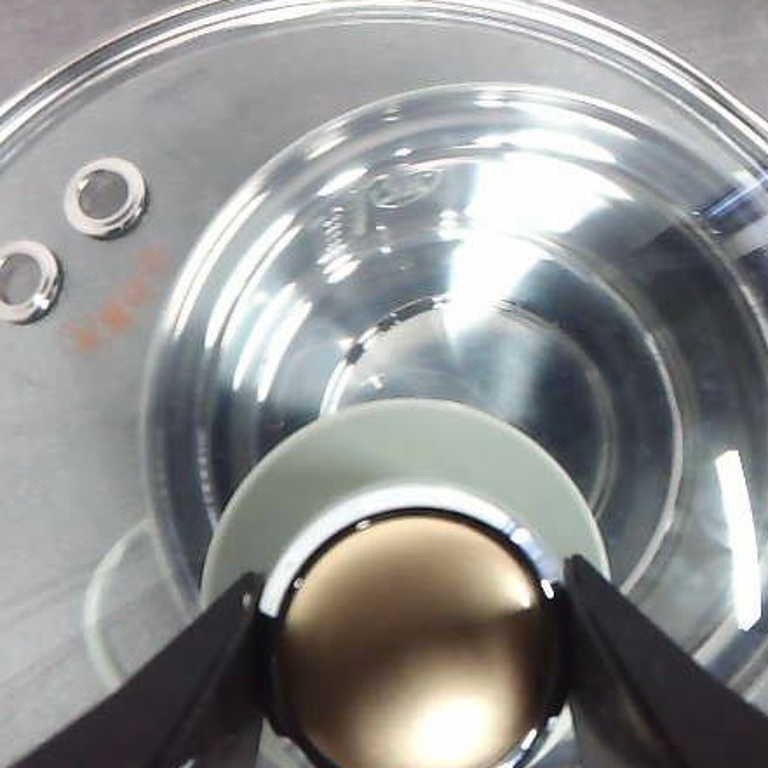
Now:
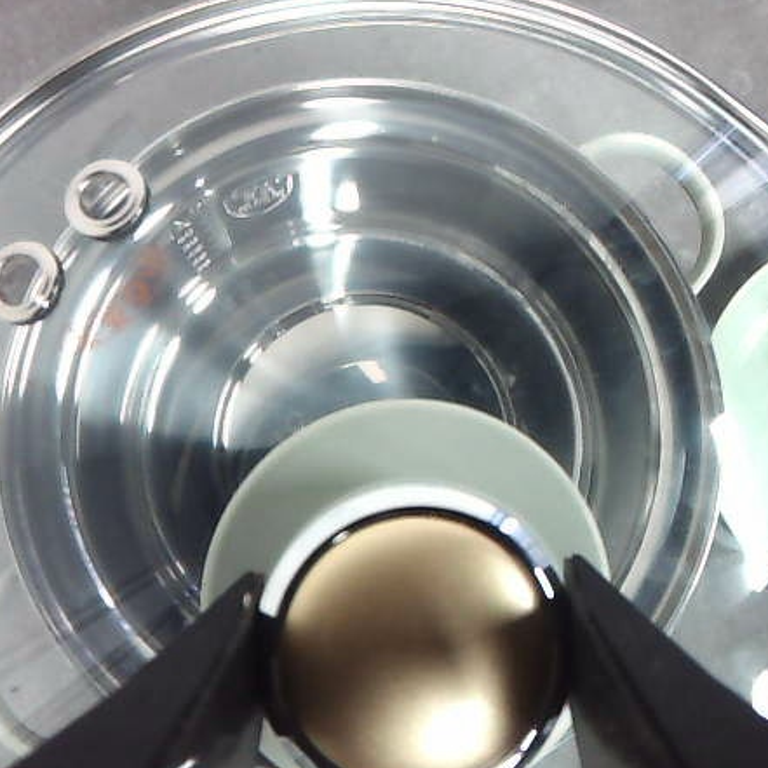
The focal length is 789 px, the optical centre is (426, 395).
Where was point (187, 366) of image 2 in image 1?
[308, 341]
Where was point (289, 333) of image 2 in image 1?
[405, 325]
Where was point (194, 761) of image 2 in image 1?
on the gripper
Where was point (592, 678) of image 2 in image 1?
on the gripper
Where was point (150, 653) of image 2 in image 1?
hidden
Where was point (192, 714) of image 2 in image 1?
on the gripper
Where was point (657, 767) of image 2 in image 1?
on the gripper
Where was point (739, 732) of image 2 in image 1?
on the gripper
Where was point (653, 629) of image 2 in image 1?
on the gripper
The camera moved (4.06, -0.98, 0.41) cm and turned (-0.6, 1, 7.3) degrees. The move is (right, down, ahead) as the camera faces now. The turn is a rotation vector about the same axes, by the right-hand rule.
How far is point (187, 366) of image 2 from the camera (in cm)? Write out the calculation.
Same point in image 1: (308, 341)
Lens distortion: small
Without the rotation = (308, 341) rotated by (0.6, -1, -7.3) degrees = (287, 349)
Parallax in x = 287 − 187 = 100 px
Pixels from centre = 287 − 426 = -139 px
Depth = (focal length × move right − pixels from centre × move ahead) / parallax = (789 × 4.06 − (-139) × 0.41) / 100 = (3203.34 − (-56.99)) / 100 = 3260.33 / 100 = 32.6 cm
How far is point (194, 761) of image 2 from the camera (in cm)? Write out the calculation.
Same point in image 1: it moves with the camera, so can't triangulate
Estimated depth ≈ 7.2 cm
